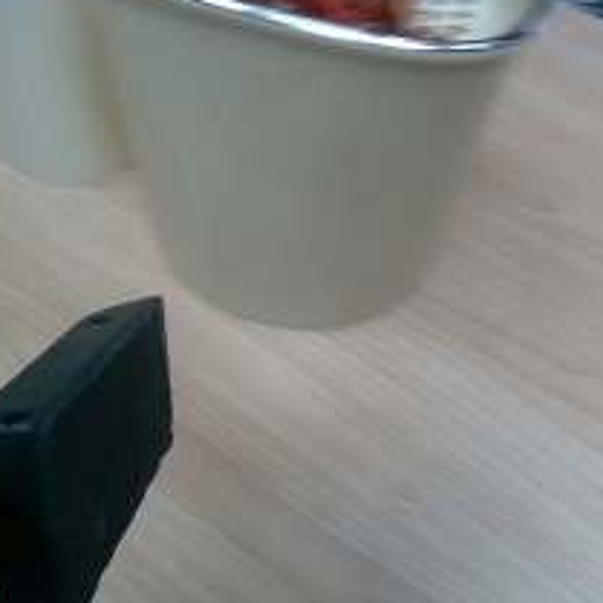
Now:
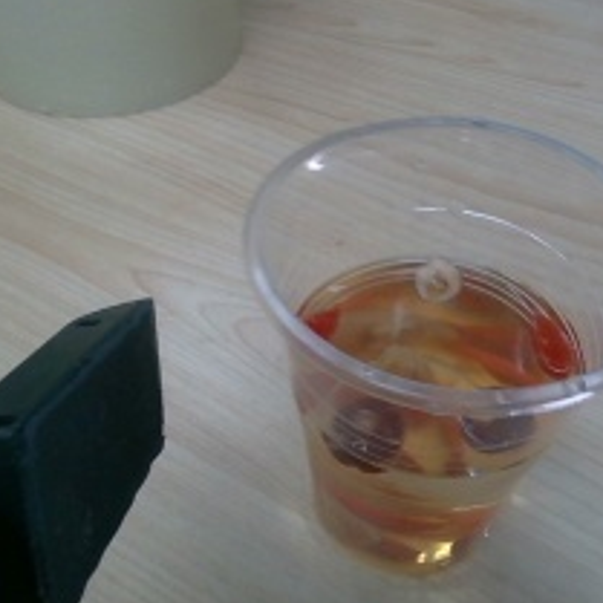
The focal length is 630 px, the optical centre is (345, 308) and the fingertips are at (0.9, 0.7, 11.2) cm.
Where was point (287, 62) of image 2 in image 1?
[486, 259]
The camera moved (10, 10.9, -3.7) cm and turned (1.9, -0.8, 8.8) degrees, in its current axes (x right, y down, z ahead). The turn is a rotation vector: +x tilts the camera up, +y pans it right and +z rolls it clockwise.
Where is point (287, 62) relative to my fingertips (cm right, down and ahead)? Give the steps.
Same point in image 1: (486, 259)
Lens distortion: small
With the camera's turn undone = (486, 259) rotated by (-1.9, 0.8, -8.8) degrees = (487, 258)
Disparity in x = 487 - 287 = 200 px
Pixels from centre = 487 - 345 = 142 px
Depth = (focal length * move right - pixels from centre * move ahead) / disparity = (630 * 10 - 142 * (-3.7)) / 200 = (6300 - (-525.4)) / 200 = 6825.4 / 200 = 34.1 cm
Right of the camera = (x - centre x) * depth / focal length = (287 - 345) * 34.1 / 630 = -3.1 cm
Down from the camera = (y - centre y) * depth / focal length = (62 - 308) * 34.1 / 630 = -13.3 cm
From the fingertips = (right, down, depth) - fingertips = (-3.1, -13.3, 34.1) - (0.9, 0.7, 11.2) = (-4.0, -14.0, 22.9) cm
If I closed now, would that point be between the fingertips? no
